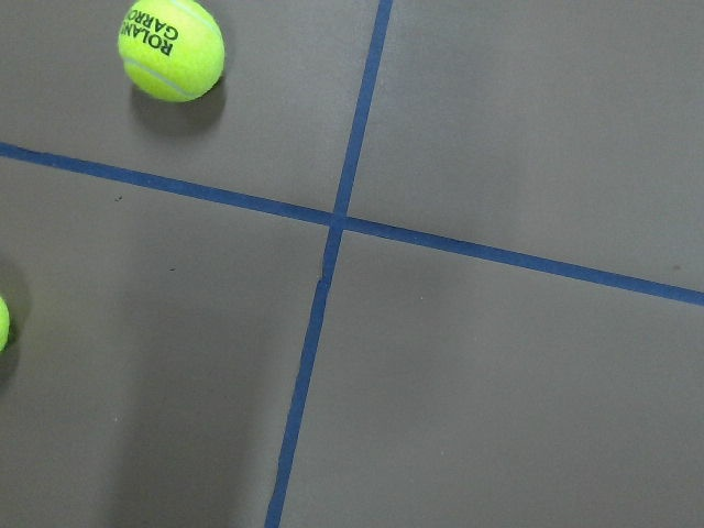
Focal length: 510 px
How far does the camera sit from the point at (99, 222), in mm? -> 369 millimeters
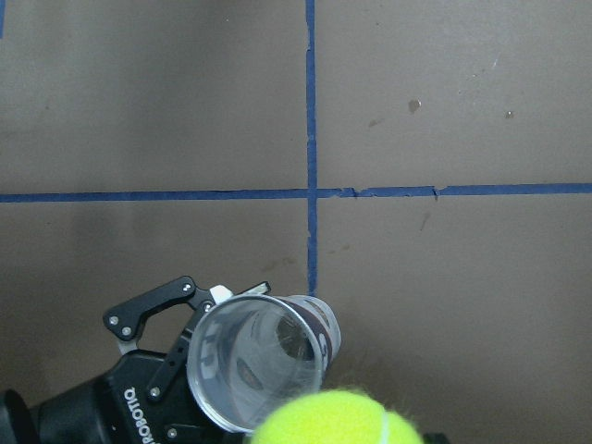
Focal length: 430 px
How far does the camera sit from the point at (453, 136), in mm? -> 440 millimeters
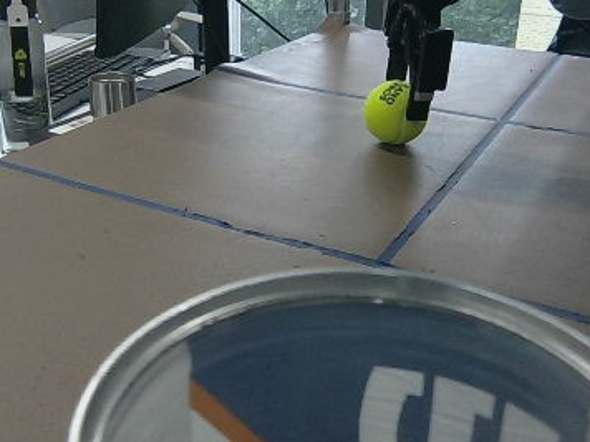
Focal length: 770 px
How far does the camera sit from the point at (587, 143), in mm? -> 843 millimeters
